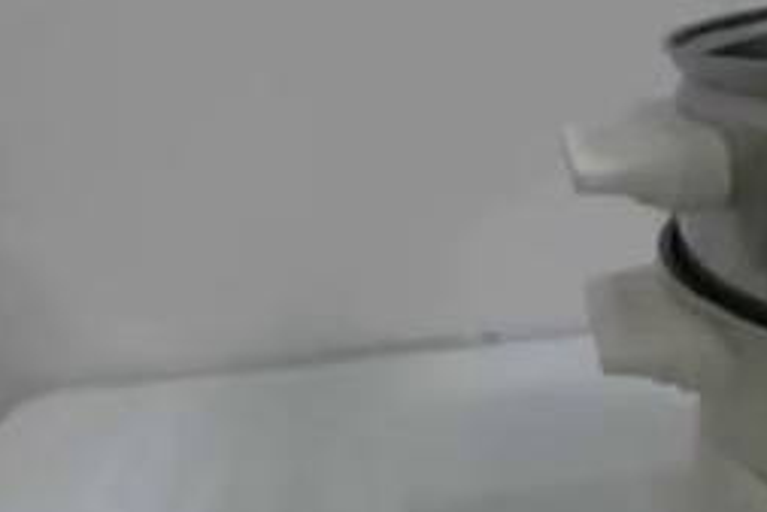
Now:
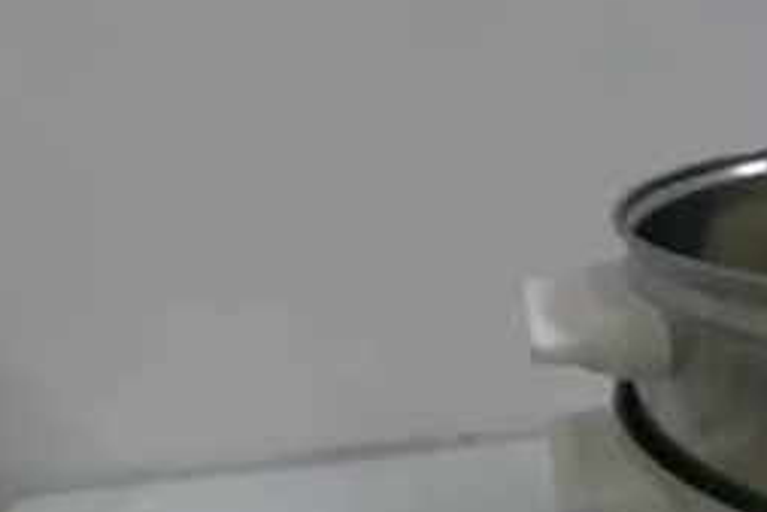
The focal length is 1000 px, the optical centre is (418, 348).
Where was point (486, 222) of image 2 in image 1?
[508, 107]
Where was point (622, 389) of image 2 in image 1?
[669, 238]
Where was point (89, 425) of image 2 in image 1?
[94, 320]
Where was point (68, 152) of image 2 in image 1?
[69, 29]
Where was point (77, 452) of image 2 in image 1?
[81, 349]
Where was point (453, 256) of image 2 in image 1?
[473, 143]
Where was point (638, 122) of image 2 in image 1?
[670, 0]
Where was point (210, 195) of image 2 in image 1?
[219, 76]
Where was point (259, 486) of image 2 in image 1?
[269, 382]
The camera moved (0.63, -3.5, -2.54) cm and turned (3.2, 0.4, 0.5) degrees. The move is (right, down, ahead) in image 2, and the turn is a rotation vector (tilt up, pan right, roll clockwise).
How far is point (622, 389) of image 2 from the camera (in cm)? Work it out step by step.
Same point in image 1: (669, 238)
Lens distortion: small
With the camera's turn undone = (669, 238) rotated by (-3.2, -0.4, -0.5) degrees = (660, 292)
Disparity in y = 292 − 389 = -97 px
Pixels from centre = 292 − 348 = -56 px
Depth = (focal length × move down − pixels from centre × move ahead) / disparity = (1000 × (-3.5) − (-56) × (-2.54)) / (-97) = (-3500 − 142.24) / (-97) = -3642.24 / (-97) = 37.5 cm
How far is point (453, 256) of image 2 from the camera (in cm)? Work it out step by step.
Same point in image 1: (473, 143)
Lens distortion: small
With the camera's turn undone = (473, 143) rotated by (-3.2, -0.4, -0.5) degrees = (464, 200)
Disparity in y = 200 − 256 = -56 px
Pixels from centre = 200 − 348 = -148 px
Depth = (focal length × move down − pixels from centre × move ahead) / disparity = (1000 × (-3.5) − (-148) × (-2.54)) / (-56) = (-3500 − 375.92) / (-56) = -3875.92 / (-56) = 69.2 cm
